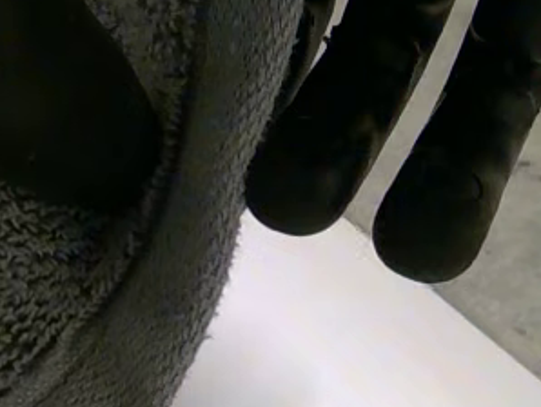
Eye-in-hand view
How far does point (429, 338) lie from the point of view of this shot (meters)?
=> 0.447 m
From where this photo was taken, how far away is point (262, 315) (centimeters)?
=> 31.7 cm
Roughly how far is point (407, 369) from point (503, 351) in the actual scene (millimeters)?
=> 182 mm
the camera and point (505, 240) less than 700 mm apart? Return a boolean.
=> True
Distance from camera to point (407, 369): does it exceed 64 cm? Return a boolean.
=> False
